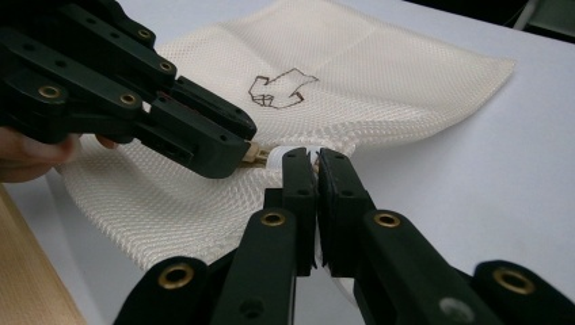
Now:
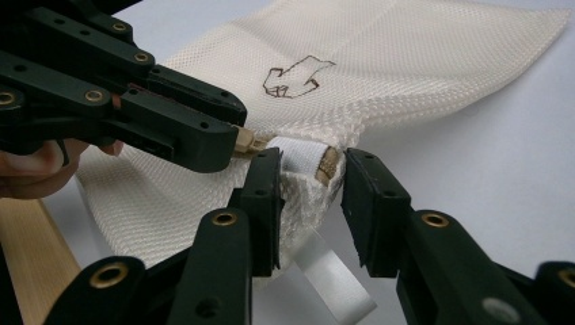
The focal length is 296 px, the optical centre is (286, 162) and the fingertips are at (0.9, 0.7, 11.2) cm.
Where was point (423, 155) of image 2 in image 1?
[392, 173]
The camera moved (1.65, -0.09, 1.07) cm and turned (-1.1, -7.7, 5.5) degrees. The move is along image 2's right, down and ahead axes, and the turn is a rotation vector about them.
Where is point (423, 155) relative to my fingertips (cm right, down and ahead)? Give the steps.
Match in image 1: (392, 173)
Lens distortion: small
Corrected for the turn = (392, 173) rotated by (1.1, 7.7, -5.5) degrees = (440, 155)
Shift in x = 440 - 423 = 17 px
Pixels from centre = 440 - 286 = 154 px
Depth = (focal length · move right - pixels from centre · move ahead) / shift = (296 · 1.65 - 154 · 1.07) / 17 = (488.4 - 164.78) / 17 = 323.62 / 17 = 19.0 cm
Right of the camera = (x - centre x) · depth / focal length = (423 - 286) · 19.0 / 296 = 8.8 cm
Down from the camera = (y - centre y) · depth / focal length = (155 - 162) · 19.0 / 296 = -0.4 cm
From the fingertips = (right, down, depth) - fingertips = (8.8, -0.4, 19.0) - (0.9, 0.7, 11.2) = (7.9, -1.1, 7.8) cm
Is that point where the fingertips would close? no
